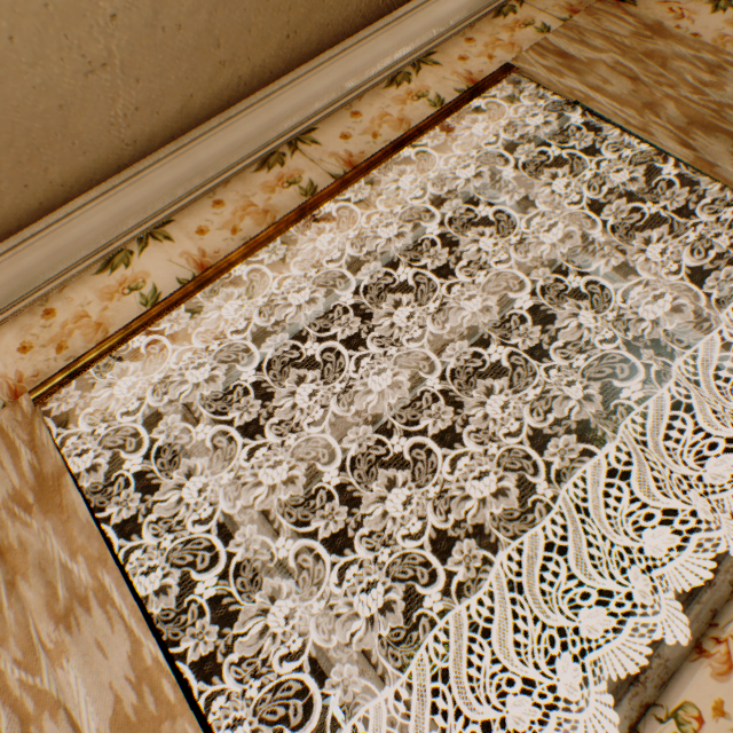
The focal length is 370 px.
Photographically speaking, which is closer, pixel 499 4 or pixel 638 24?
pixel 638 24

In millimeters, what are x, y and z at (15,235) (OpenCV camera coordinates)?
(-1409, -526, 1471)

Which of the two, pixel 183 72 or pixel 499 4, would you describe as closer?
pixel 183 72

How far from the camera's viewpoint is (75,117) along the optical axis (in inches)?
52.8

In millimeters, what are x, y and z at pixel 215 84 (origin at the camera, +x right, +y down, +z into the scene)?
(-648, -1214, 1576)

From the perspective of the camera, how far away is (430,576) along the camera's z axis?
1053 inches

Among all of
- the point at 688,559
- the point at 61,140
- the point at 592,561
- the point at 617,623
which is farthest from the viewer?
the point at 592,561

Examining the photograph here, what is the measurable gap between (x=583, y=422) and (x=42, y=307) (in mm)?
32815

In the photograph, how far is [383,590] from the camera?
37344mm

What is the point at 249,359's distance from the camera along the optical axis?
1.46 metres

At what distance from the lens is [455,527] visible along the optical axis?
34500mm

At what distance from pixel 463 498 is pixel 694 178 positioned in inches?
1894

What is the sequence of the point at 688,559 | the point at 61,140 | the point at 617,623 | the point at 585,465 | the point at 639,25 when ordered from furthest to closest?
1. the point at 585,465
2. the point at 617,623
3. the point at 639,25
4. the point at 61,140
5. the point at 688,559

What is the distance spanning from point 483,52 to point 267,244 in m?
1.62

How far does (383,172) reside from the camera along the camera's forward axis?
65.0 inches

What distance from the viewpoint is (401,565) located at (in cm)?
4128

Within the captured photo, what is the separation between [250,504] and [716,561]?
1.46 m

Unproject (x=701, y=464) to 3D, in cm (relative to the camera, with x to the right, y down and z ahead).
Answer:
(1023, 299, 1119)

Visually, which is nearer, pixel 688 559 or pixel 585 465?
pixel 688 559

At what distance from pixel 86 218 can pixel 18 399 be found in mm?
789

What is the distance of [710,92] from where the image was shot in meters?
1.59

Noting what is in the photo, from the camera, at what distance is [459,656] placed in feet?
40.8

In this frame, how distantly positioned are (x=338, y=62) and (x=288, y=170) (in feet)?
2.11
